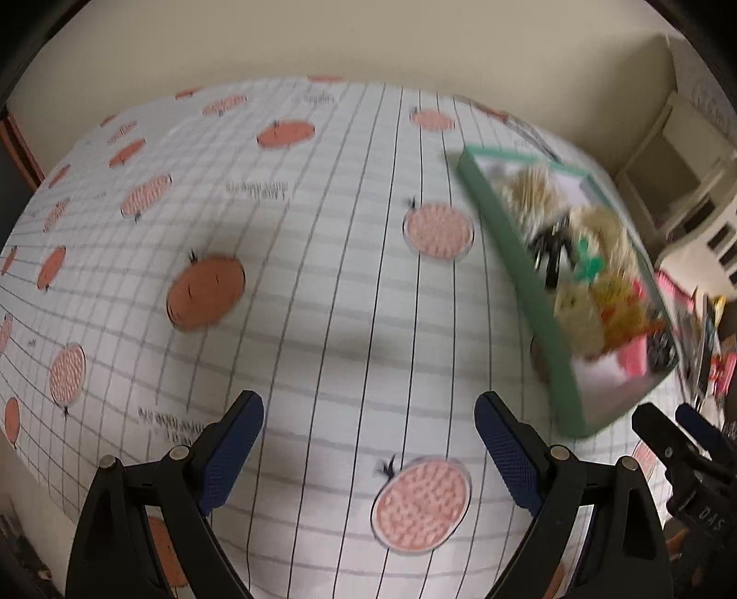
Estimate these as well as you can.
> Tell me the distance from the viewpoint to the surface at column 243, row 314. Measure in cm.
19 centimeters
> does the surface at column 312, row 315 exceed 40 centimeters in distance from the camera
No
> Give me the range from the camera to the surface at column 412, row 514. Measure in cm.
15 centimeters
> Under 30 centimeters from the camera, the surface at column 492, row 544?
Yes
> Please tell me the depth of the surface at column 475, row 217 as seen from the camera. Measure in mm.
245 millimeters
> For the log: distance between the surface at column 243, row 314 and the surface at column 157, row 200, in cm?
19 centimeters
